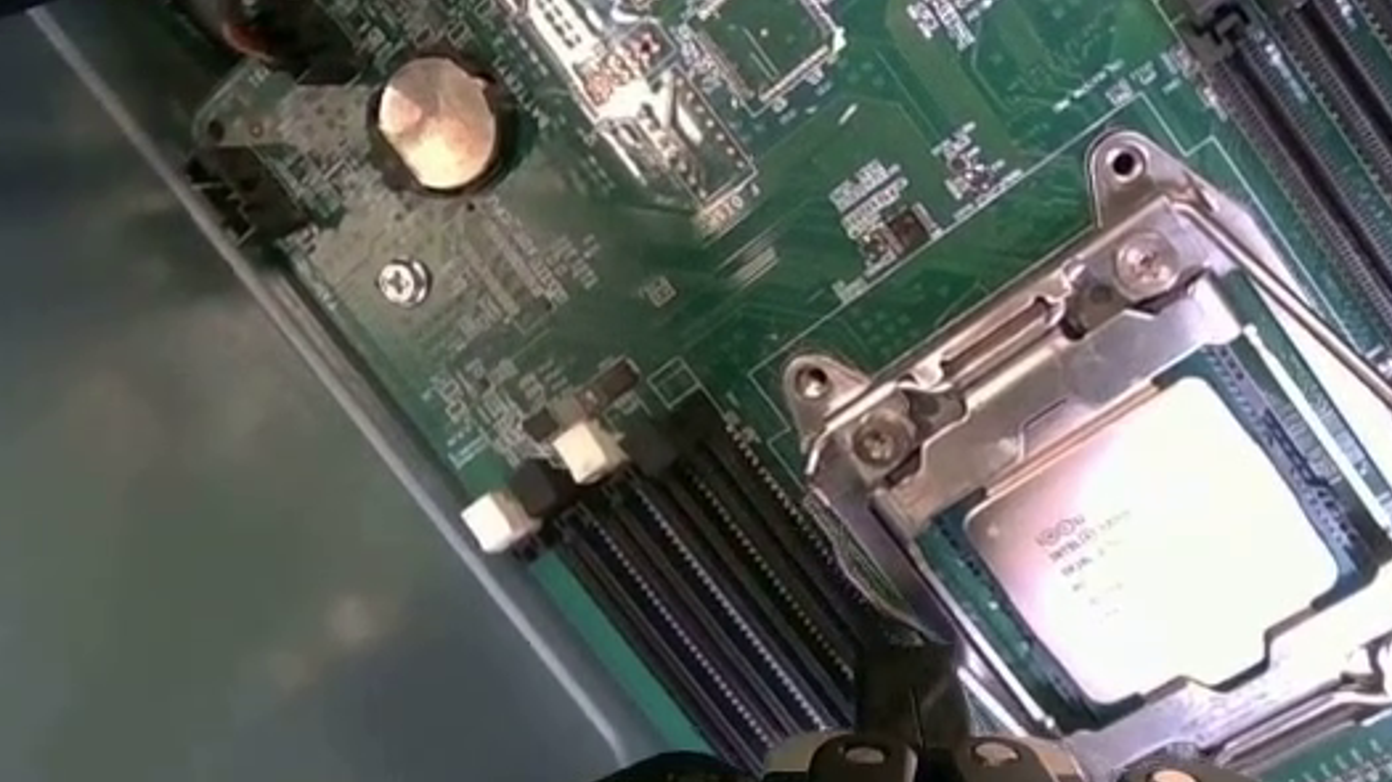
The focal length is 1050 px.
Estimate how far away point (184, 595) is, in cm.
14.3
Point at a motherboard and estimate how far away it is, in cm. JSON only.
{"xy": [749, 110], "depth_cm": 15.7}
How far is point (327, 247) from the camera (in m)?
0.176
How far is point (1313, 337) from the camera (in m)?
0.133
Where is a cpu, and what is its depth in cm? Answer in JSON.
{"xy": [1170, 534], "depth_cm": 15.2}
